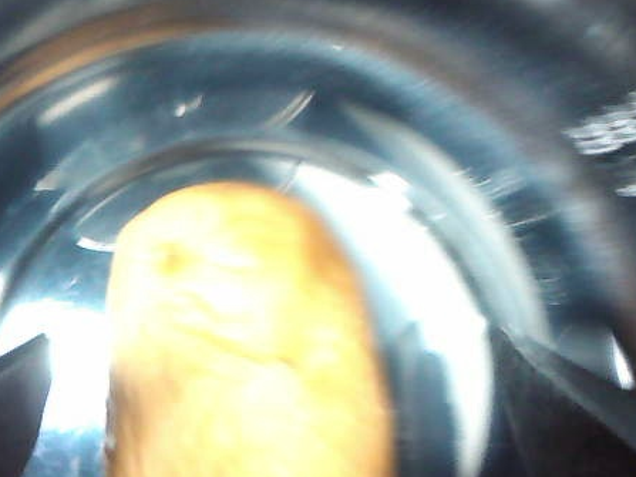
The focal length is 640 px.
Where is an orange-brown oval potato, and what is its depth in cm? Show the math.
Location: (251, 417)
Endpoints: (113, 360), (377, 360)
Size in pixels = 377 - 113 = 264 px
Physical size ≈ 4.4 cm
Depth = focal length * physical size / size in pixels = 640 * 4.4 / 264 = 10.7 cm
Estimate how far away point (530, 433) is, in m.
0.107
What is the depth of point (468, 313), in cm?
16.1
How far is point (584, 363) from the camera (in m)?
0.140
